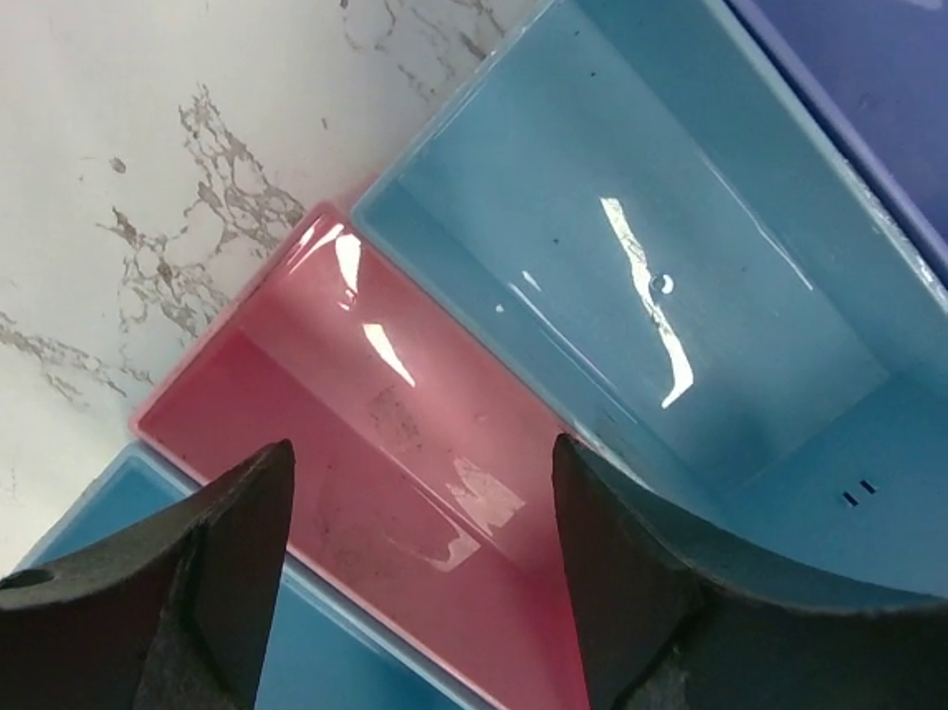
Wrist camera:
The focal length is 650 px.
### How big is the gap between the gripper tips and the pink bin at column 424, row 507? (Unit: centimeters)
About 8.4 cm

